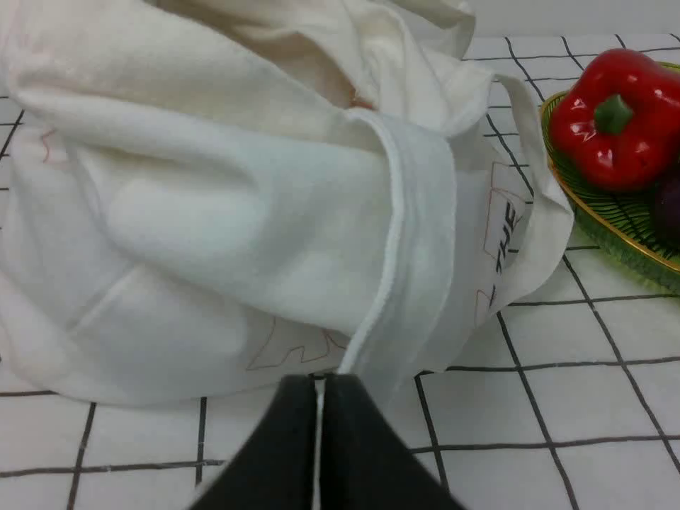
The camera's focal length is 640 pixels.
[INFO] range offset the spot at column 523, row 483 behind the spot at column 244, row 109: 0.072 m.
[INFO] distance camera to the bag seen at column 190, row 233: 0.172 m.
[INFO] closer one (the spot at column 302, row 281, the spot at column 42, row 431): The spot at column 302, row 281.
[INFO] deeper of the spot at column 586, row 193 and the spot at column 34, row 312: The spot at column 586, row 193.
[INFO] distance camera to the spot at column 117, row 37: 0.165 m.
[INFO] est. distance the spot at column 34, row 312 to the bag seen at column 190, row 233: 0.111 m.
